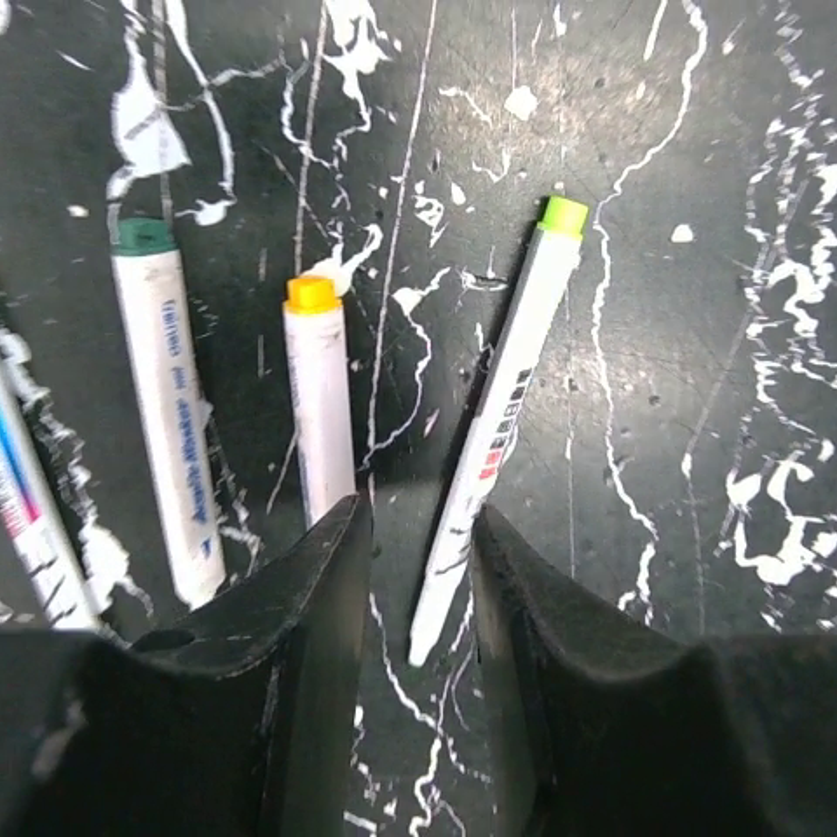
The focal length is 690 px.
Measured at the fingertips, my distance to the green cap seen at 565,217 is 7 cm.
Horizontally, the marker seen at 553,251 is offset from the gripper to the right.
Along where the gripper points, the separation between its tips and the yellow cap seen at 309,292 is 4 cm.
